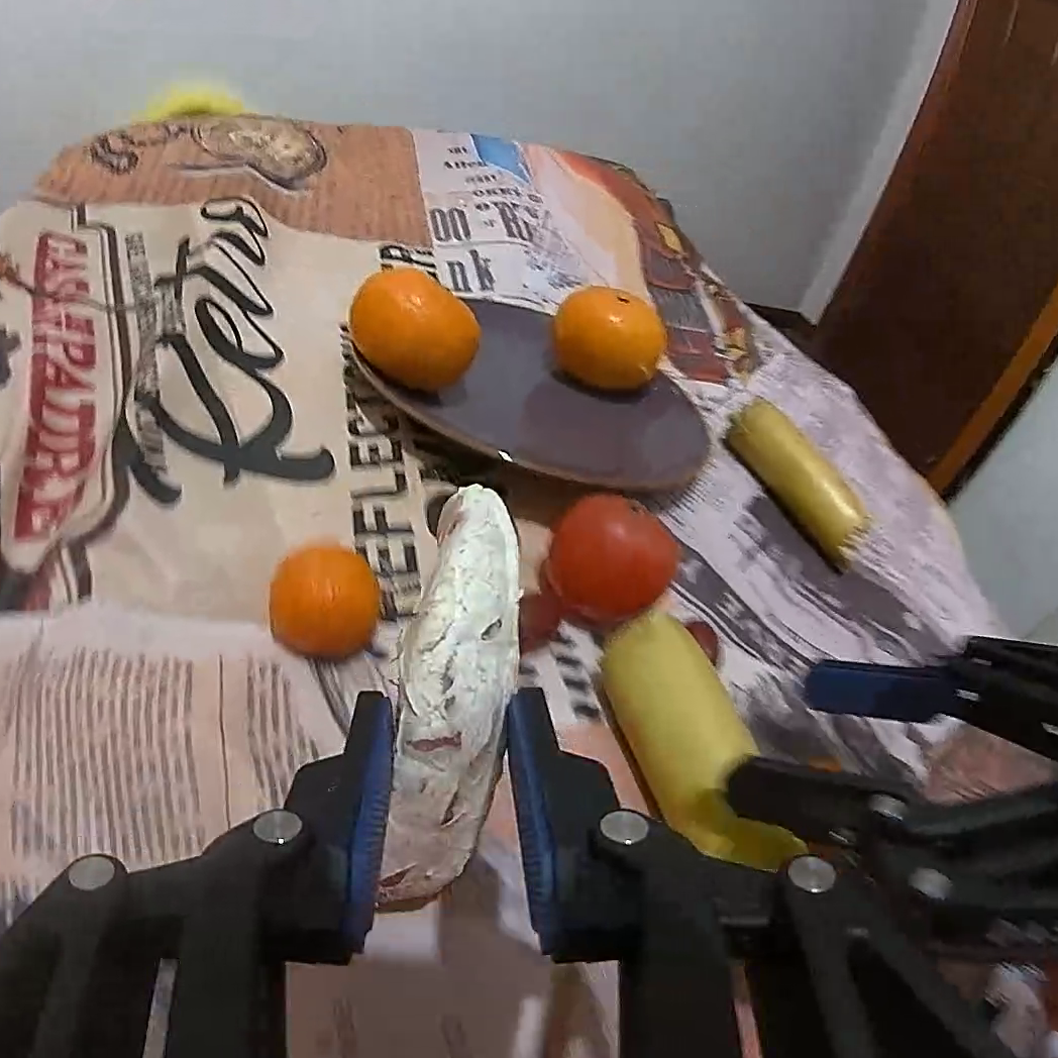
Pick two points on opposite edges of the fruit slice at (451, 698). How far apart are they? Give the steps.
Actual span ~ 2.2 cm
Opposite edges: (395, 694), (506, 702)
Span in pixels = sqrt((506 - 395)**2 + (702 - 694)**2) = 111 px
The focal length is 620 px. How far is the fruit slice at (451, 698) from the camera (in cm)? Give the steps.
Depth = focal length * actual span / span in pixels = 620 * 2.2 / 111 = 12.3 cm
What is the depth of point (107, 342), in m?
0.282
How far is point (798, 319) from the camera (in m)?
2.011
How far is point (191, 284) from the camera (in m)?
0.299
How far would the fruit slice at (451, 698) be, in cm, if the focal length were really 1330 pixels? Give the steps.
Depth = focal length * actual span / span in pixels = 1330 * 2.2 / 111 = 26.4 cm
